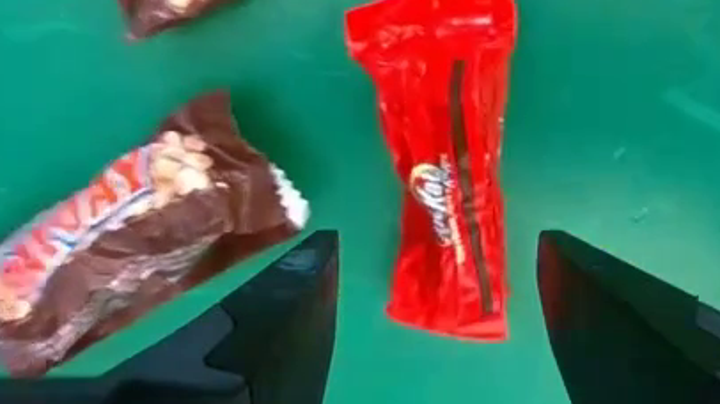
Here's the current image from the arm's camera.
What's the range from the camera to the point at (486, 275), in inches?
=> 5.2 in
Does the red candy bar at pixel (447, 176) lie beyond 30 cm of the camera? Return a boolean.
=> false
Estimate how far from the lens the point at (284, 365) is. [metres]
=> 0.070 m
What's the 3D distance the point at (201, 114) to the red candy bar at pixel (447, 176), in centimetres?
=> 6.0 cm
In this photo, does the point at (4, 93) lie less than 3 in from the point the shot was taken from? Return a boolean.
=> false
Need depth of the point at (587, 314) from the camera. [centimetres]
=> 8.6 cm
